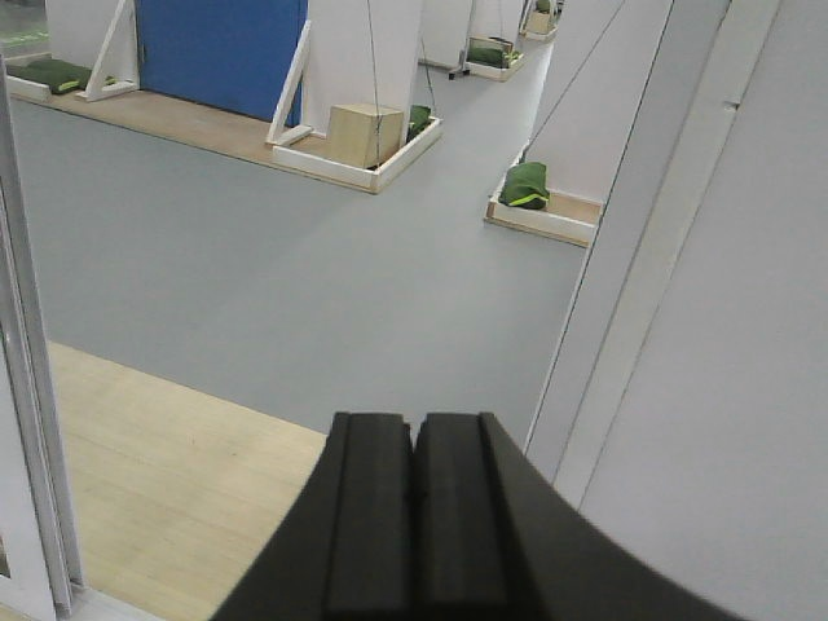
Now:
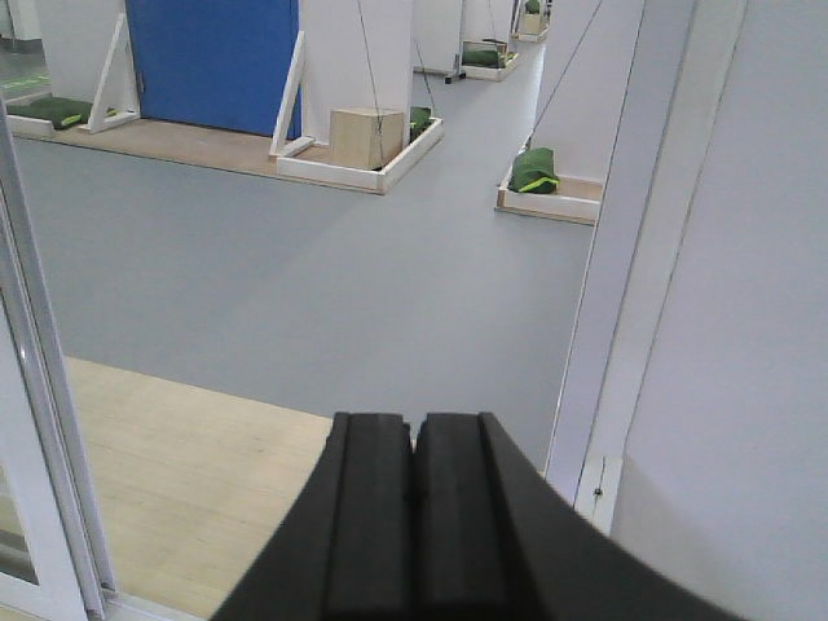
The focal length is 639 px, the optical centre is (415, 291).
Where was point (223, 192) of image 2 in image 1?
[216, 176]
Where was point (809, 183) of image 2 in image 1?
[754, 329]
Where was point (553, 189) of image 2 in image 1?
[542, 206]
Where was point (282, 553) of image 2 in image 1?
on the gripper
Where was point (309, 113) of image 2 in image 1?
[310, 101]
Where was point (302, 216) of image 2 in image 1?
[293, 210]
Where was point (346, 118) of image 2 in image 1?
[345, 115]
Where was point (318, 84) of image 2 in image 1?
[321, 75]
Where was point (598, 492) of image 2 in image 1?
hidden
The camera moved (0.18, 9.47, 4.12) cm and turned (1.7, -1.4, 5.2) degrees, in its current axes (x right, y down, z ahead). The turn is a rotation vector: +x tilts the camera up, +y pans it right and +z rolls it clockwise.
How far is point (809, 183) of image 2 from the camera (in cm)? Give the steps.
Same point in image 1: (754, 329)
Lens distortion: small
Without the rotation = (754, 329) rotated by (-1.7, 1.4, -5.2) degrees = (778, 317)
Disparity in y = 317 - 183 = 134 px
Pixels from centre = 317 - 291 = 26 px
Depth = (focal length × move down - pixels from centre × move ahead) / disparity = (639 × 9.47 - 26 × 4.12) / 134 = (6051.33 - 107.12) / 134 = 5944.21 / 134 = 44.4 cm
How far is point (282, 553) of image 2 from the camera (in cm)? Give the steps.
Same point in image 1: it moves with the camera, so can't triangulate
Depth ≈ 7.6 cm
